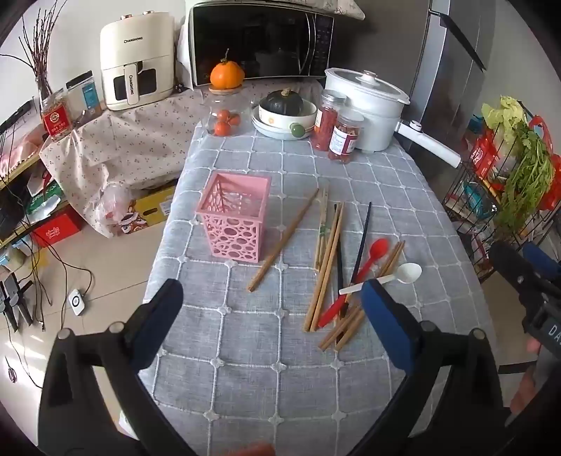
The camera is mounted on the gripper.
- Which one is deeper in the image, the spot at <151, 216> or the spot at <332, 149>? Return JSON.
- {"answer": "spot at <151, 216>"}
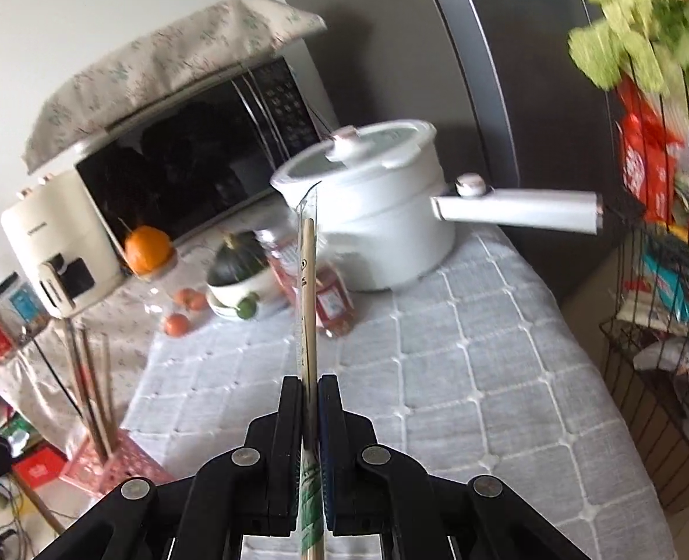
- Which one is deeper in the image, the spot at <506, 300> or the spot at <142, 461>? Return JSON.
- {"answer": "spot at <506, 300>"}
